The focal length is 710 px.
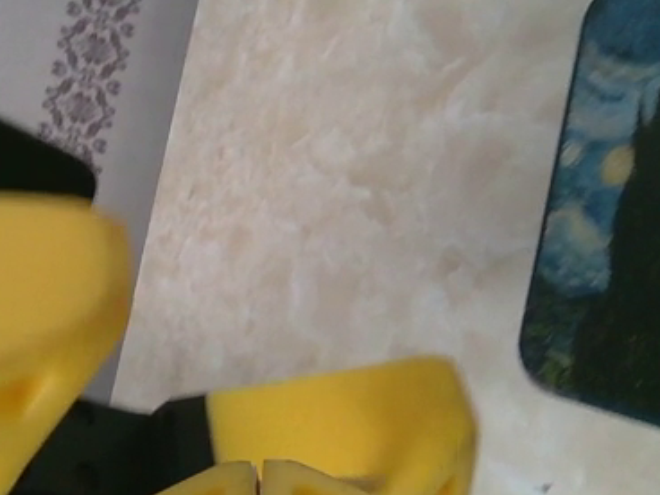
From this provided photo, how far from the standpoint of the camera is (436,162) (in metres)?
0.373

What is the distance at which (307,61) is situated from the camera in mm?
487

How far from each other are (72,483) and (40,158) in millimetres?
77

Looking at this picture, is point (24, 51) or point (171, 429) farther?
point (24, 51)

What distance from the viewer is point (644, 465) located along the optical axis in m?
0.263

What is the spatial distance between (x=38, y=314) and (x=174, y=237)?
1.782 feet

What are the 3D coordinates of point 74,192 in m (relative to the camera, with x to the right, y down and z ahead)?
(-0.064, -0.014, 0.172)

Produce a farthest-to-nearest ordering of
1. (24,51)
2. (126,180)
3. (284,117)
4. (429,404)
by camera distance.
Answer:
1. (126,180)
2. (24,51)
3. (284,117)
4. (429,404)

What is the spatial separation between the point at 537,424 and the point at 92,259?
0.266m

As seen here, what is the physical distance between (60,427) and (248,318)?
337mm

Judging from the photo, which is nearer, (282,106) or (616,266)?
(616,266)

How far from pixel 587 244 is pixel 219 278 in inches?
13.57

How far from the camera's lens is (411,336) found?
14.25 inches

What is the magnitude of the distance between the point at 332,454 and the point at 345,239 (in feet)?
0.962

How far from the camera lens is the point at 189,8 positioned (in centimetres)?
71.7

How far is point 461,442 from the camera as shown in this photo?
11.5cm

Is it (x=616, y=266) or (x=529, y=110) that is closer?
(x=616, y=266)

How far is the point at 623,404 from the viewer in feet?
0.642

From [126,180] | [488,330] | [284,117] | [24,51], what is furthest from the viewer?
[126,180]

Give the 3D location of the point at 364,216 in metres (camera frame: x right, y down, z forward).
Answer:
(0.019, -0.018, 0.407)

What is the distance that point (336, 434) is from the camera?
12.8 cm

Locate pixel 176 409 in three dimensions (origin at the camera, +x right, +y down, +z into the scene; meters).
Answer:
(-0.035, 0.037, 0.159)

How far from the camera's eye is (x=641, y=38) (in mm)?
212
